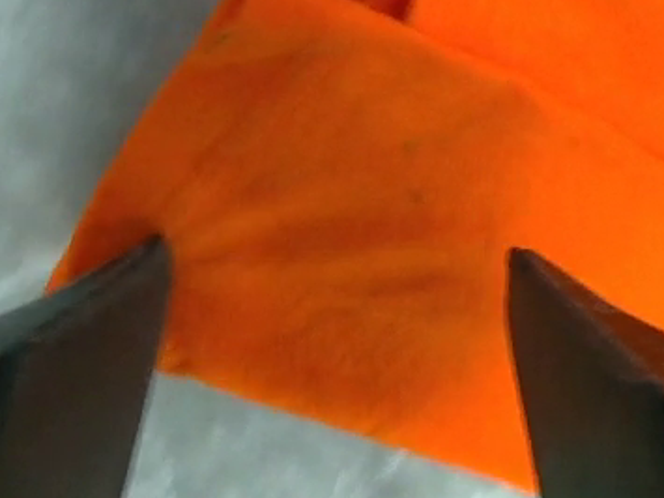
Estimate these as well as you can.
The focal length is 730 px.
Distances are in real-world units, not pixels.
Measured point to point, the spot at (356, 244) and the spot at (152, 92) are 5.4 cm apart.
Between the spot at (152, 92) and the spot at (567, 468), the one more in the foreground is the spot at (567, 468).
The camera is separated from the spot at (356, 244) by 16.1 cm.
